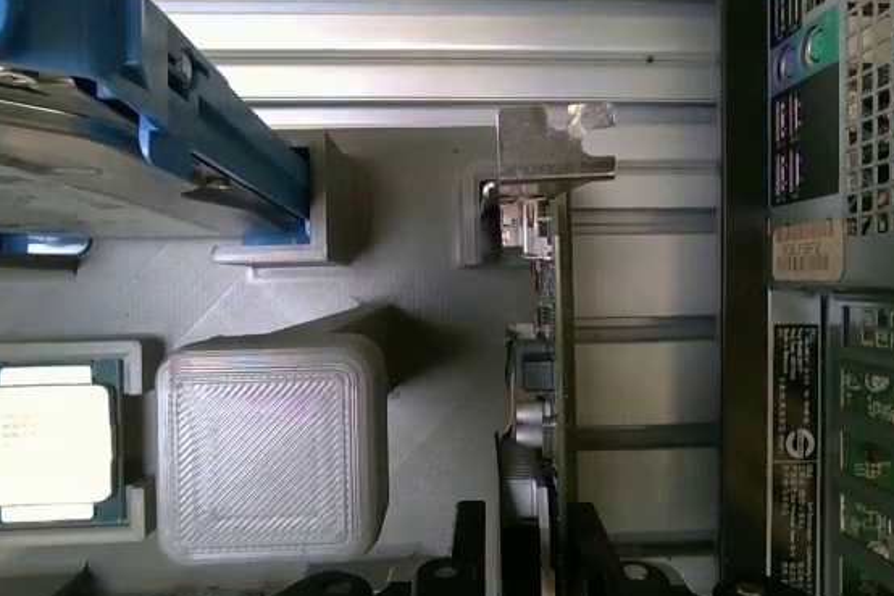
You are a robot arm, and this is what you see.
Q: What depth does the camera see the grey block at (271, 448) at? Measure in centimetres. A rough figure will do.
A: 8
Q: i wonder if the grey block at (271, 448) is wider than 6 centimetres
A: No.
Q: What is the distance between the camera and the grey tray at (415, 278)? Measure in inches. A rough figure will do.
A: 9
